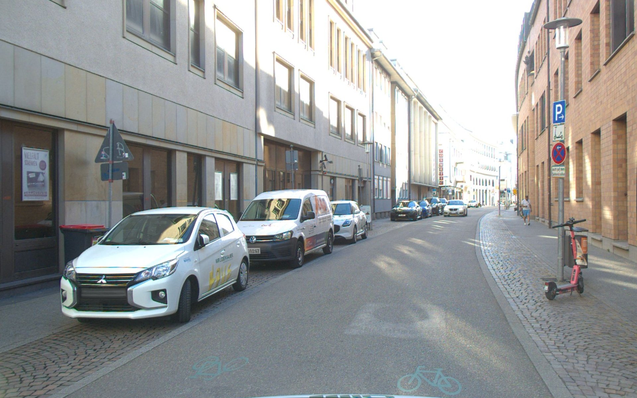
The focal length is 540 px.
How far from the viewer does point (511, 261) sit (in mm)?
13223

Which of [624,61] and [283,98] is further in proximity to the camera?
[283,98]

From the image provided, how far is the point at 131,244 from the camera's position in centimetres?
743

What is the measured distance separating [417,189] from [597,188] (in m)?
44.4

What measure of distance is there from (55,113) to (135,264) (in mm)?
4290

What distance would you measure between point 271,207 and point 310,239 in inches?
97.3

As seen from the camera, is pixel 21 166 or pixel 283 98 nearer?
pixel 21 166

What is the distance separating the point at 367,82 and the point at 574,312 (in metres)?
31.4

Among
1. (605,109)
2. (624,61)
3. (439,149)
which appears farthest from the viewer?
(439,149)

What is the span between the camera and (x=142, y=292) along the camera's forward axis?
21.6ft

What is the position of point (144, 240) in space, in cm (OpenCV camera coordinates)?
(-293, 69, 876)

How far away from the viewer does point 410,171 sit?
54.8m

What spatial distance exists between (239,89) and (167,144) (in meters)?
5.44

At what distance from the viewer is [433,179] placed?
72.4 meters

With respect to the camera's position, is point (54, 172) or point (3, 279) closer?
point (3, 279)

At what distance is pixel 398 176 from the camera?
160 feet

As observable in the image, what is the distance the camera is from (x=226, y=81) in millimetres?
17373

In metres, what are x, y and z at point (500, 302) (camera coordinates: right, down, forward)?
(2.66, 1.54, 8.08)

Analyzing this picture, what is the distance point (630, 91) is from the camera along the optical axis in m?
13.2

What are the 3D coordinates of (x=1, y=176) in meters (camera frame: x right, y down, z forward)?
(-5.16, -0.30, 8.58)

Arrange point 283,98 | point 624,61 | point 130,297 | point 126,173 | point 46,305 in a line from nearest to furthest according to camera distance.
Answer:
point 130,297, point 46,305, point 126,173, point 624,61, point 283,98

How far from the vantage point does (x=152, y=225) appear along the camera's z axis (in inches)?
355

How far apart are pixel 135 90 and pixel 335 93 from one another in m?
19.5
